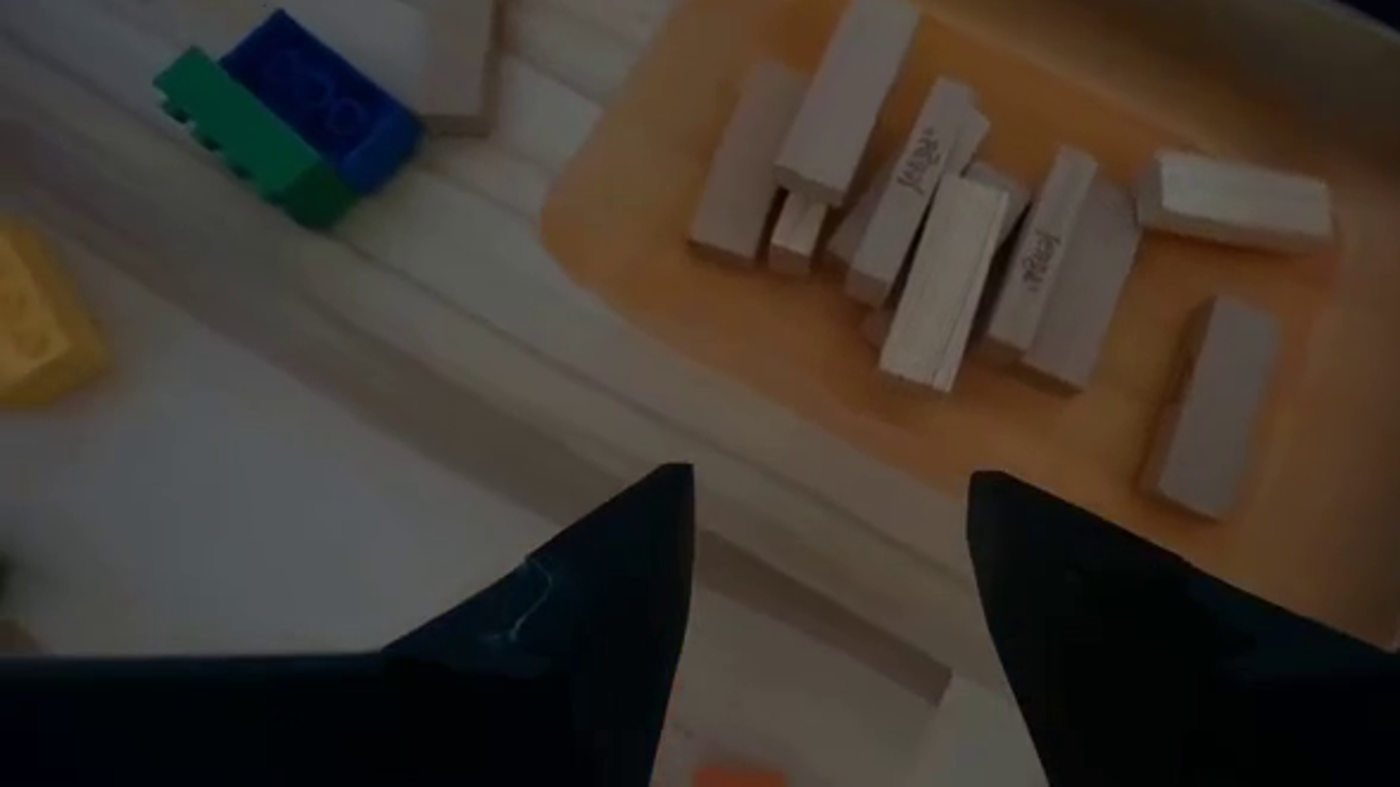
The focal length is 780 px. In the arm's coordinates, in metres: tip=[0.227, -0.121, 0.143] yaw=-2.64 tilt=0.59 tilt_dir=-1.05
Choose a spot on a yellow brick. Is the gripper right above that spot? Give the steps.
Yellow brick: pixel (55, 357)
Going straight down, the gripper lands at: (806, 522)
Gap right in the picture ≈ -0.246 m
Gap up in the picture ≈ 0.051 m
Picture right, in the arm's axes = (cos(yaw), sin(yaw)) = (cos(-2.64), sin(-2.64)) = (-0.877, -0.481)
Picture up, in the arm's axes = (-sin(yaw), cos(yaw)) = (0.481, -0.877)
Move = gap right * picture right + gap up * picture up = -0.246 * (-0.877, -0.481) + 0.051 * (0.481, -0.877) = (0.240, 0.074) m
Goal = tip + move = (0.227, -0.121) + (0.240, 0.074) = (0.467, -0.047) m
Distance to move = sqrt(0.240^2 + 0.074^2) = 0.251 m
Lined up (within 0.02 m)? 0.251 >= 0.02, so no
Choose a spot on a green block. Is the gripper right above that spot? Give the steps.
Green block: pixel (241, 131)
Going straight down, the gripper lands at: (806, 522)
Gap right in the picture ≈ -0.190 m
Gap up in the picture ≈ 0.126 m
Picture right, in the arm's axes = (cos(yaw), sin(yaw)) = (cos(-2.64), sin(-2.64)) = (-0.877, -0.481)
Picture up, in the arm's axes = (-sin(yaw), cos(yaw)) = (0.481, -0.877)
Move = gap right * picture right + gap up * picture up = -0.190 * (-0.877, -0.481) + 0.126 * (0.481, -0.877) = (0.227, -0.019) m
Goal = tip + move = (0.227, -0.121) + (0.227, -0.019) = (0.454, -0.140) m
Distance to move = sqrt(0.227^2 + (-0.019)^2) = 0.228 m
Lined up (within 0.02 m)? 0.228 >= 0.02, so no
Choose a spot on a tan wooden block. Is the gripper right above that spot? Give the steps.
Tan wooden block: pixel (852, 82)
Going straight down, the gripper lands at: (806, 522)
Gap right in the picture ≈ 0.014 m
Gap up in the picture ≈ 0.143 m
Picture right, in the arm's axes = (cos(yaw), sin(yaw)) = (cos(-2.64), sin(-2.64)) = (-0.877, -0.481)
Picture up, in the arm's axes = (-sin(yaw), cos(yaw)) = (0.481, -0.877)
Move = gap right * picture right + gap up * picture up = 0.014 * (-0.877, -0.481) + 0.143 * (0.481, -0.877) = (0.057, -0.132) m
Goal = tip + move = (0.227, -0.121) + (0.057, -0.132) = (0.284, -0.253) m
Distance to move = sqrt(0.057^2 + (-0.132)^2) = 0.144 m
Lined up (within 0.02 m)? 0.144 >= 0.02, so no
